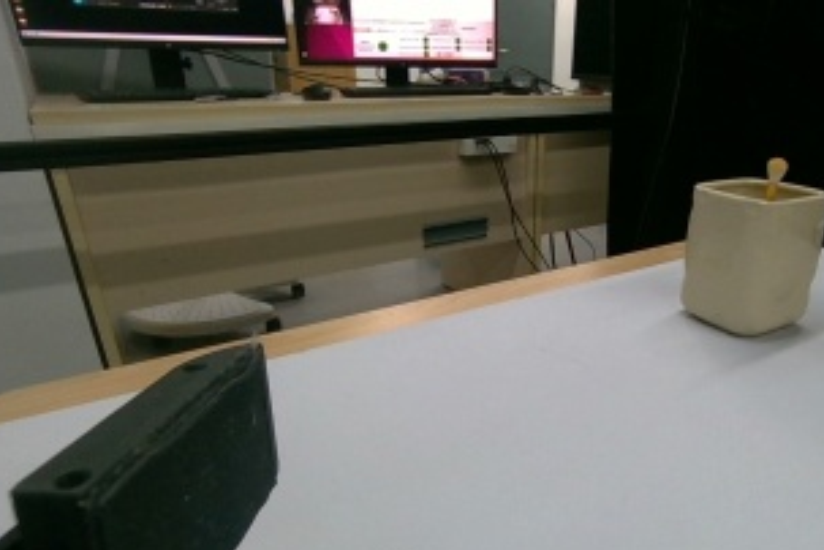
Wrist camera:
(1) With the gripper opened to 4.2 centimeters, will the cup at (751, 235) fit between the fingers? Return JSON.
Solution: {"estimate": false}
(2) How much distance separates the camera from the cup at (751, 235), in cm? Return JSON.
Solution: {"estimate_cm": 42.7}
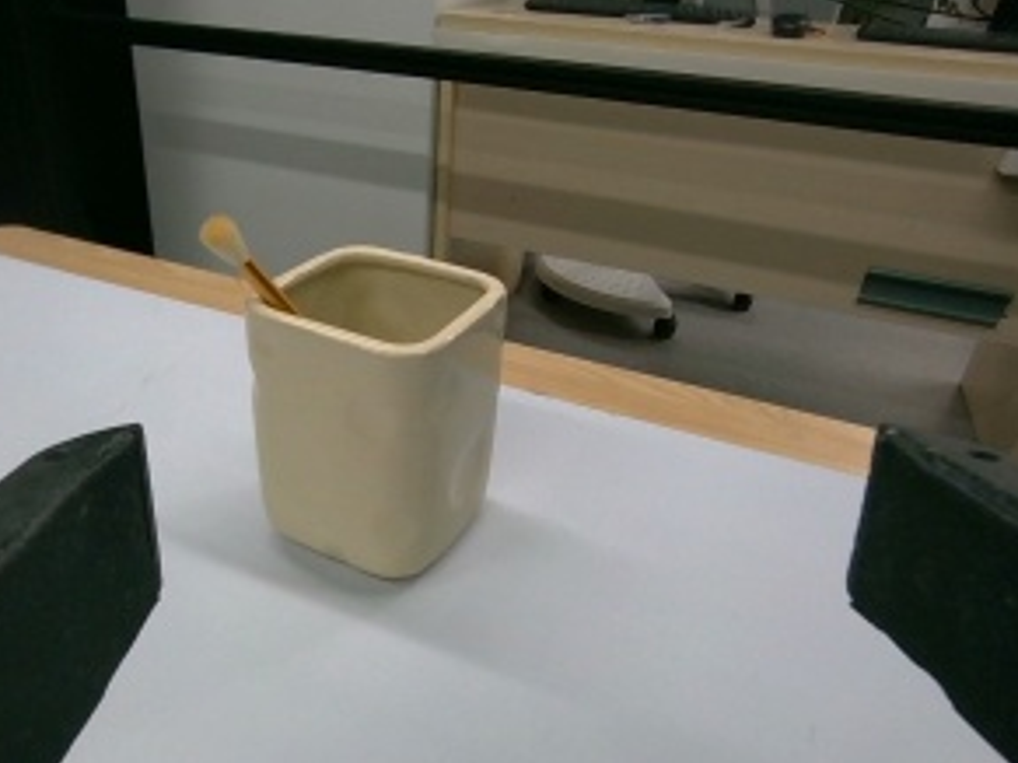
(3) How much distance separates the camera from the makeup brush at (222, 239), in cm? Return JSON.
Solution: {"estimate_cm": 25.6}
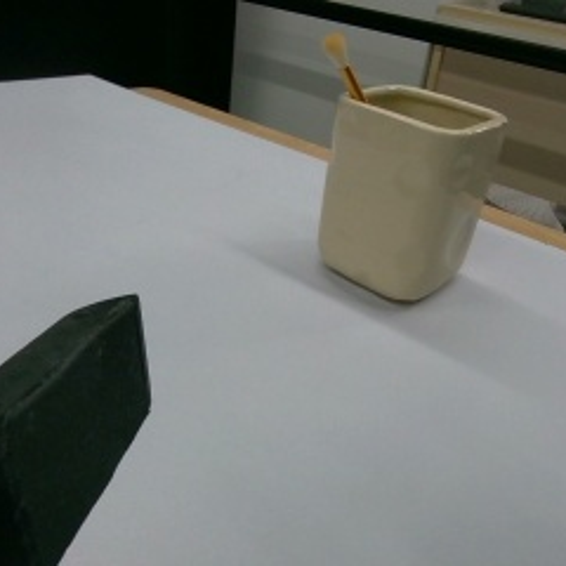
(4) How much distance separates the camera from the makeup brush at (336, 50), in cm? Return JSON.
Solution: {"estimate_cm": 26.4}
